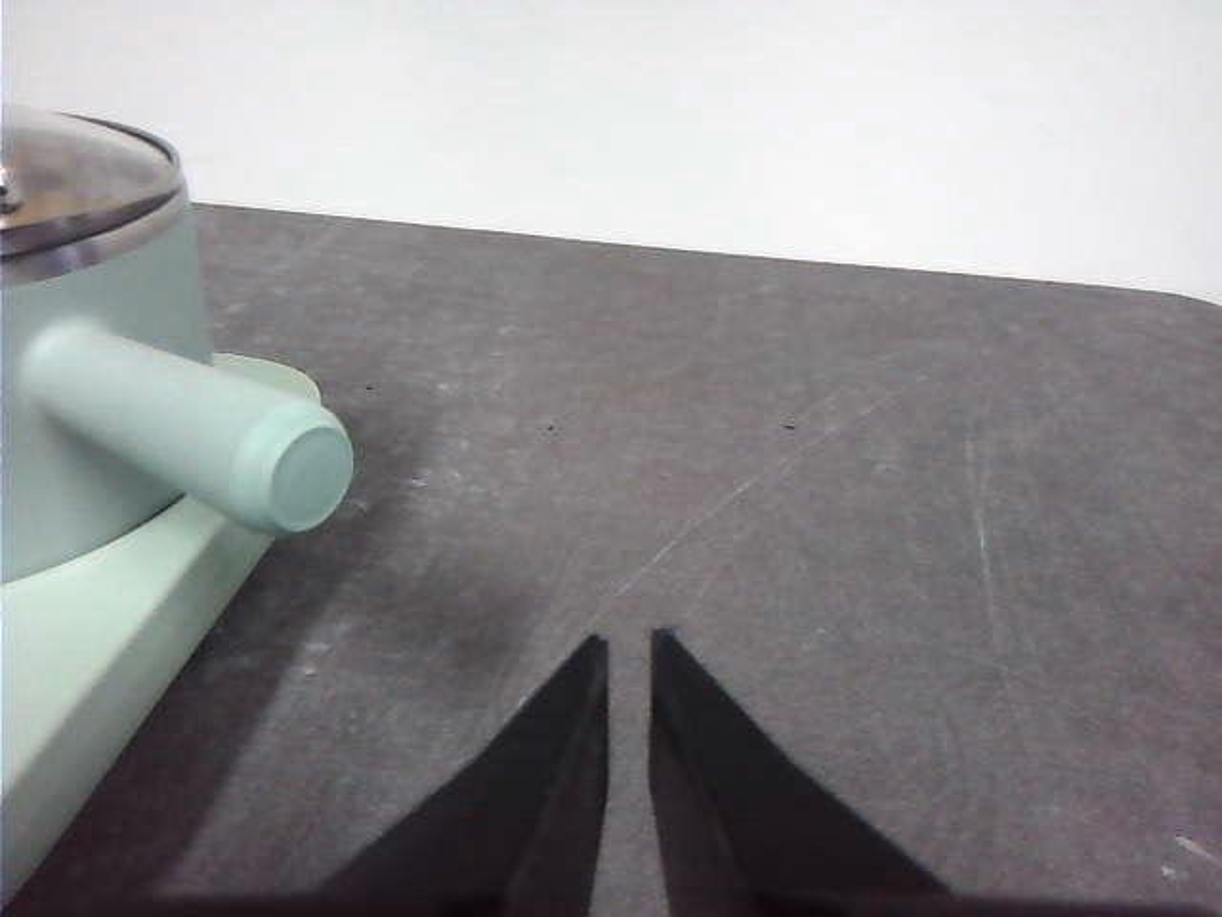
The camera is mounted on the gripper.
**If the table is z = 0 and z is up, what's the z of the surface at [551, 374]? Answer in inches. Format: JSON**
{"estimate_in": 0.0}

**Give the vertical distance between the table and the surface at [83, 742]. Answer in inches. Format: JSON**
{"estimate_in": 1.7}

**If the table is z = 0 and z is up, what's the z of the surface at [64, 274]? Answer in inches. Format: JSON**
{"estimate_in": 5.3}

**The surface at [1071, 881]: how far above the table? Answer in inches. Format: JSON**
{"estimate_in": 0.0}

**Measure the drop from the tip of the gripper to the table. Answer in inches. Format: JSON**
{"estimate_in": 5.1}

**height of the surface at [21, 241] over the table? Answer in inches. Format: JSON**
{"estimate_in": 5.7}

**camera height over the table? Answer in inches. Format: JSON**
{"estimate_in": 8.6}

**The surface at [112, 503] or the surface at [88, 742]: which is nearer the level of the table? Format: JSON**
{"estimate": "surface at [88, 742]"}

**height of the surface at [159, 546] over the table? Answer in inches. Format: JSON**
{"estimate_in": 2.2}

